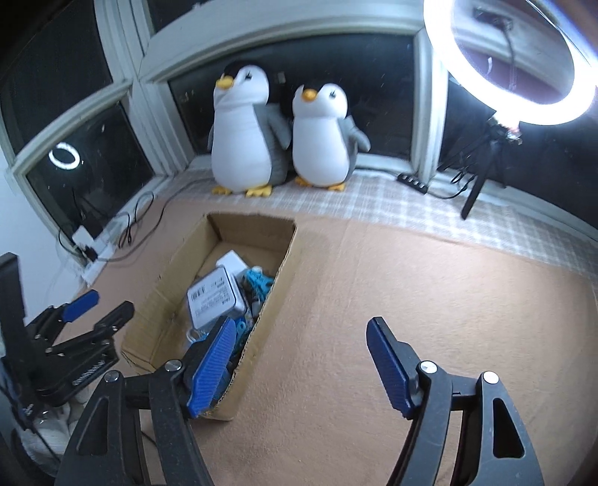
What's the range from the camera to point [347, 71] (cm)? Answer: 33.8
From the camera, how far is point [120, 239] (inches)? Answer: 19.0
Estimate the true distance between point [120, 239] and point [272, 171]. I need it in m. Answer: 0.447
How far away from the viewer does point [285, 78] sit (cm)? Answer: 38.7
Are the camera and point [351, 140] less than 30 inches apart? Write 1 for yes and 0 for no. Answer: 1
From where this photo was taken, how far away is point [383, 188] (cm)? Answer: 42.6
